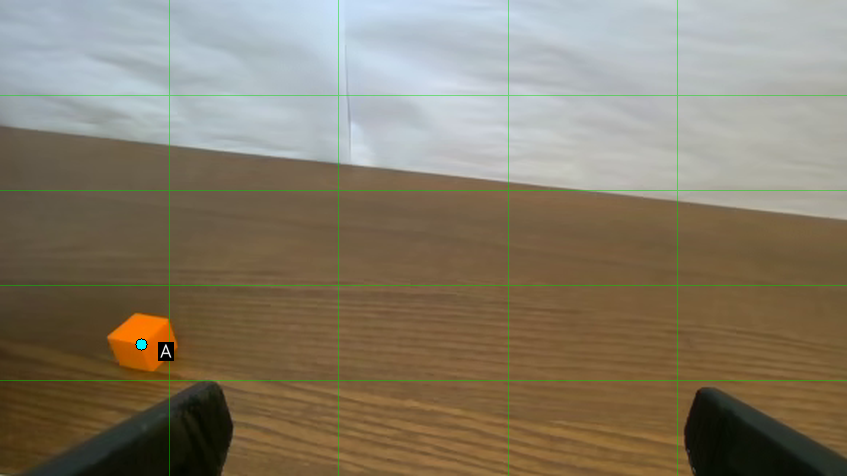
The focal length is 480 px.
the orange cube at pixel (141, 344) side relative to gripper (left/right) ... left
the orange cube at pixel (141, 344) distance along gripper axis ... 14.7 centimetres
